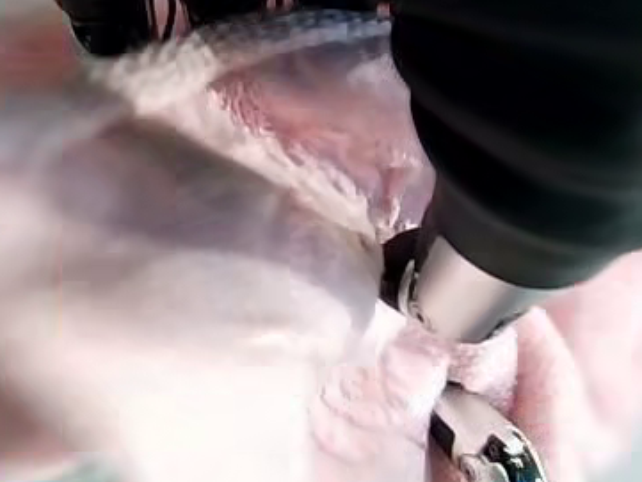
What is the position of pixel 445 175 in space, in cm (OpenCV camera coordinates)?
(1.9, -1.0, 8.8)

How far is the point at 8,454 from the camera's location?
207mm

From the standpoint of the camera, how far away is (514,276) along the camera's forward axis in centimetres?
9.8

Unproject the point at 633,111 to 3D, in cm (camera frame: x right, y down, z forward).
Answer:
(3.0, -1.2, 5.4)

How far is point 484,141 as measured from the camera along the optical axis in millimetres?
73

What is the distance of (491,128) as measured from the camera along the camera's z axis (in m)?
0.069

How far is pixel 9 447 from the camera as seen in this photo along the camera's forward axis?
8.18 inches

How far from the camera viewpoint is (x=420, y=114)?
0.280 ft

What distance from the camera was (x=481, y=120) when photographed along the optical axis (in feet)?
0.229

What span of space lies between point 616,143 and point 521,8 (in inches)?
0.65

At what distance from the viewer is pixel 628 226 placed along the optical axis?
2.74 inches

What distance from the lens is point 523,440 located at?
7.19 inches

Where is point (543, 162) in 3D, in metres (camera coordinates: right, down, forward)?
(0.025, -0.009, 0.064)

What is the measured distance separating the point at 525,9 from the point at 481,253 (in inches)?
2.05
